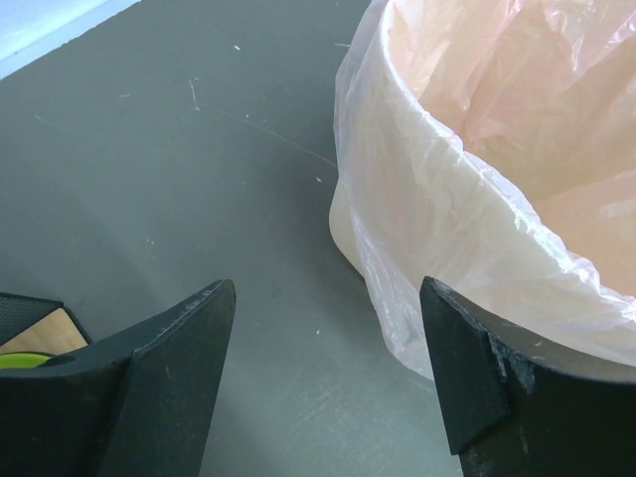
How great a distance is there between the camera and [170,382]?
0.09m

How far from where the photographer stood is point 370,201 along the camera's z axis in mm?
202

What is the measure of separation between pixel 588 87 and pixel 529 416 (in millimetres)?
286

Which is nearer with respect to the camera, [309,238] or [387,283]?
[387,283]

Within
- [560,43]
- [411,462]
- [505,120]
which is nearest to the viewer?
[560,43]

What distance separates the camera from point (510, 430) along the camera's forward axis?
0.252 ft

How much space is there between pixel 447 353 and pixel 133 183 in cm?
37.3

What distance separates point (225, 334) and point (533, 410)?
10.3 cm

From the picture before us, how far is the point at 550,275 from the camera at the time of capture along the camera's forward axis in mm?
140

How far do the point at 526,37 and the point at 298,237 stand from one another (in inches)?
10.02

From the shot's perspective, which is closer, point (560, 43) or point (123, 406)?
point (123, 406)

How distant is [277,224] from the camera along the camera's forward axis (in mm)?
403

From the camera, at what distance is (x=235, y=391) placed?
35.8cm

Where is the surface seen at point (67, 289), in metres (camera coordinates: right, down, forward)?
(-0.241, 0.048, 0.361)

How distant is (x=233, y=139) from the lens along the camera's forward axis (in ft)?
1.38

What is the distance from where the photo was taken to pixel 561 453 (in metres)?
0.06

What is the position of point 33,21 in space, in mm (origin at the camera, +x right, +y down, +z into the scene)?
(-313, -235, 416)

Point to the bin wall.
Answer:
(342,222)
